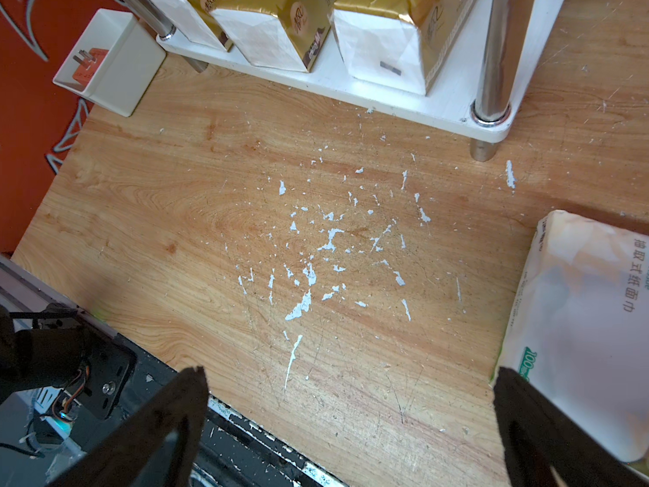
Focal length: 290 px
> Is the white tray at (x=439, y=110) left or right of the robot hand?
Right
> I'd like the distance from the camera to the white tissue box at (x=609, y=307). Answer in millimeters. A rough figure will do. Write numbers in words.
One hundred eighty-seven millimetres
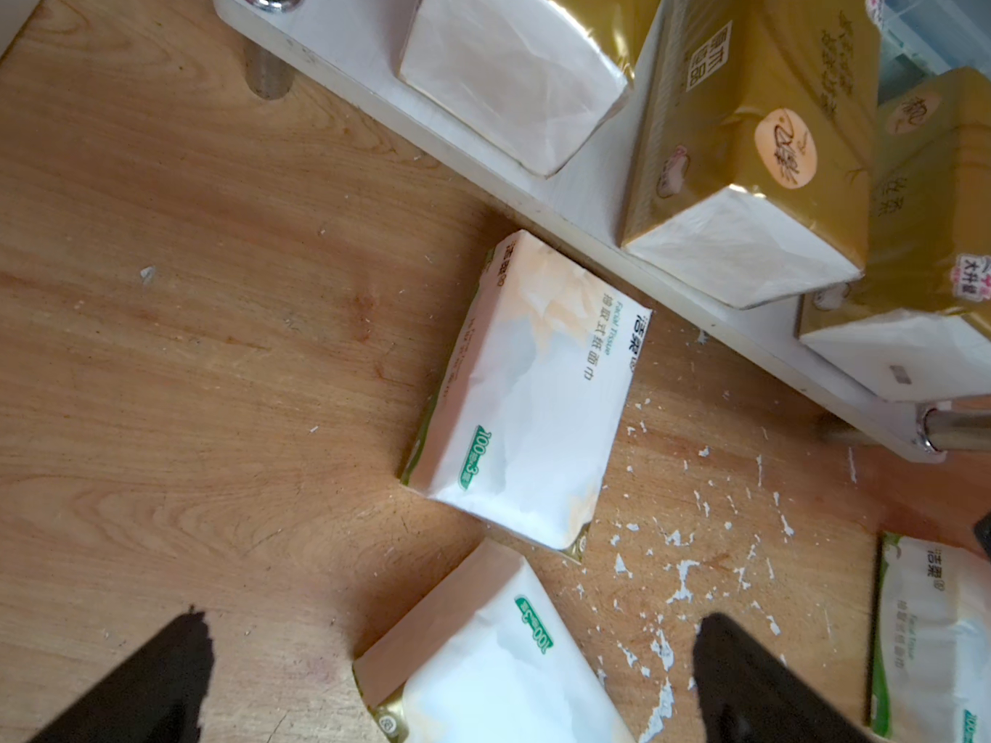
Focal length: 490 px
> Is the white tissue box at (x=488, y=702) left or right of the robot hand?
Right
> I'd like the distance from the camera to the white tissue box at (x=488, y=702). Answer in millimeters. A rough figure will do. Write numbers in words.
Two hundred nine millimetres
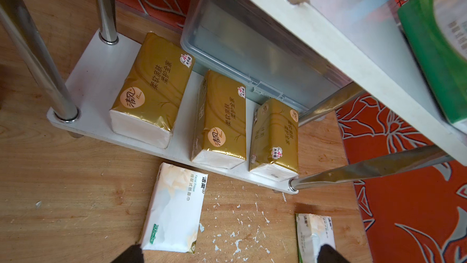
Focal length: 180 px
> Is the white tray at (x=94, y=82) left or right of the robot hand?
Left
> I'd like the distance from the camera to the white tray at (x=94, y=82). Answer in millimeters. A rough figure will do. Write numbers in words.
Two hundred ninety-three millimetres
